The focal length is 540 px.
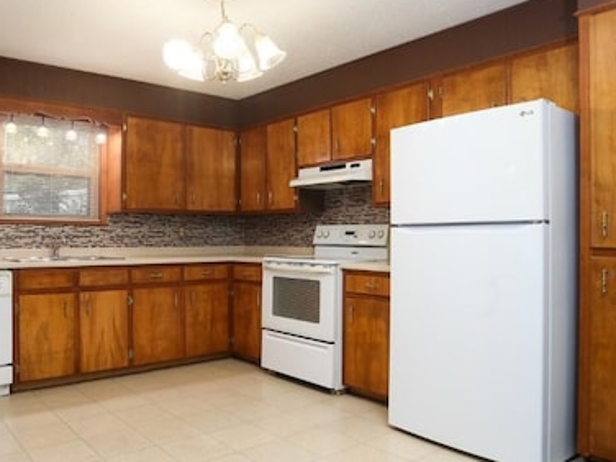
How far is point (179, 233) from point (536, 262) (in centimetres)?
325

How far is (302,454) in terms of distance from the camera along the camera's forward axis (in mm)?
2718

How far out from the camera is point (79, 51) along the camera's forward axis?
3.74 metres

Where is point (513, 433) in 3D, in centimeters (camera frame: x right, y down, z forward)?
(93, 94, 266)

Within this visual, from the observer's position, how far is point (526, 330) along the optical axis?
8.64 feet

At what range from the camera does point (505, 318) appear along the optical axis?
8.86 feet

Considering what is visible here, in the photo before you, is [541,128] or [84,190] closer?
[541,128]

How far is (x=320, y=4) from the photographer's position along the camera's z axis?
318 cm

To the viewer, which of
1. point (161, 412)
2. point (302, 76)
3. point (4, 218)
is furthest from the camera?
point (302, 76)

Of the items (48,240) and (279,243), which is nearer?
(48,240)

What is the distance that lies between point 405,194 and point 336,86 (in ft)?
5.22

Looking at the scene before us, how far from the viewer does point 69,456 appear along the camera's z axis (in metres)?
2.51

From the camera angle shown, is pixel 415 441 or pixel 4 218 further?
pixel 4 218

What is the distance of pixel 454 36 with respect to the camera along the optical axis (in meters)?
3.64

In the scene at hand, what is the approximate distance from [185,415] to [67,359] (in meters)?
1.10

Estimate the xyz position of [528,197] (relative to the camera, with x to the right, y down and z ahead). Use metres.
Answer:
(0.99, -0.15, 2.65)

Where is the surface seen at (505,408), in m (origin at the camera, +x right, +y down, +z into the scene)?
(0.90, 0.83, 2.69)

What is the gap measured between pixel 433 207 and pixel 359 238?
1.33 m

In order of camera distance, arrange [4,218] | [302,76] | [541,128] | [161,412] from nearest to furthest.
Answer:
[541,128]
[161,412]
[4,218]
[302,76]

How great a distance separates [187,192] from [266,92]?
1189mm

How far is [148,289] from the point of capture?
4.11m

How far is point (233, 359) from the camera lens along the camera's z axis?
15.3 ft

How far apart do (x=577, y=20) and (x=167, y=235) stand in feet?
11.3
